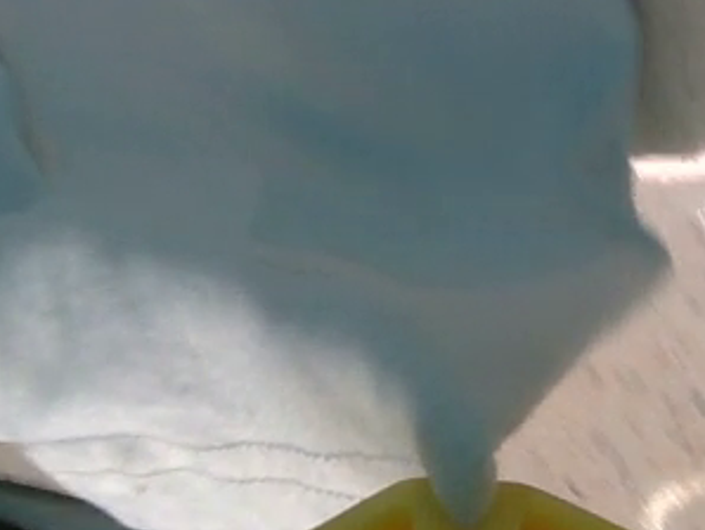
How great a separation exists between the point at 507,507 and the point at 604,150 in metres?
0.093

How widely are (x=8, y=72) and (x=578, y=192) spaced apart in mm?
157

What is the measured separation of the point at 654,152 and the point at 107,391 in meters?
0.110

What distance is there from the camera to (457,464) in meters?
0.086

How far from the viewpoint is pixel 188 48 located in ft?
0.674

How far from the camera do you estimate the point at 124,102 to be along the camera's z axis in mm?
225

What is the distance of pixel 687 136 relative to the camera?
0.158 m

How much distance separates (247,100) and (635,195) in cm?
8.5

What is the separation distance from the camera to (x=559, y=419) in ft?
0.711

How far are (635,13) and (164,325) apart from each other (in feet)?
0.328

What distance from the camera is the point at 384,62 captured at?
178 mm

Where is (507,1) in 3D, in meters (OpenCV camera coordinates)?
(0.027, -0.046, 0.157)

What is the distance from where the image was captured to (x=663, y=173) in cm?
16.5

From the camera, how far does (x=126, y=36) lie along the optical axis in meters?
0.216

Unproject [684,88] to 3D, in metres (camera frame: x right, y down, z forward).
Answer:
(0.058, -0.030, 0.153)

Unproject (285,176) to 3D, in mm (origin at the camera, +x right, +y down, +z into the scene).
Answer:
(-14, -19, 196)

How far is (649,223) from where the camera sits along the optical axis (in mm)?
173
